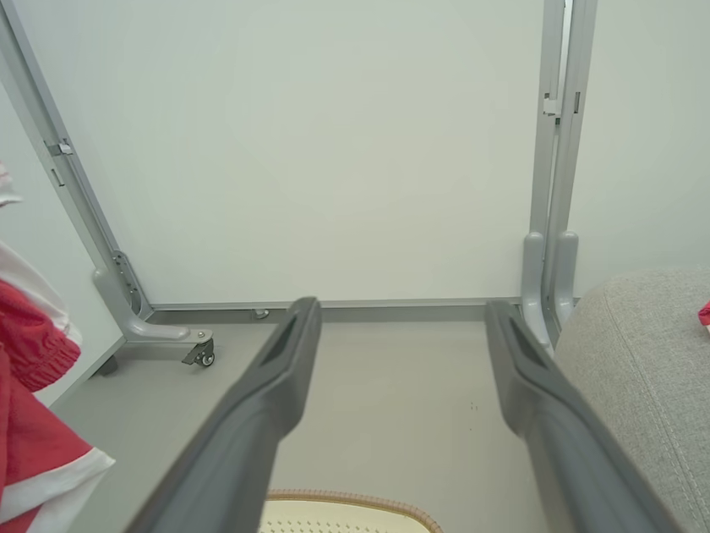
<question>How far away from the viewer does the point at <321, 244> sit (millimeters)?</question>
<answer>920 millimeters.</answer>
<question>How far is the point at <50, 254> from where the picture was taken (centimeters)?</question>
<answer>81.8 centimeters.</answer>
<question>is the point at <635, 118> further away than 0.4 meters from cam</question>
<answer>Yes.</answer>
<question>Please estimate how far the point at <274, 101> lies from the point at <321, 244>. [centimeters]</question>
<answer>30.0 centimeters.</answer>
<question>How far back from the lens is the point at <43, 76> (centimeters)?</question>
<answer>84.3 centimeters.</answer>
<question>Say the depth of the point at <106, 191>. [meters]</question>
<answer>0.952 meters.</answer>
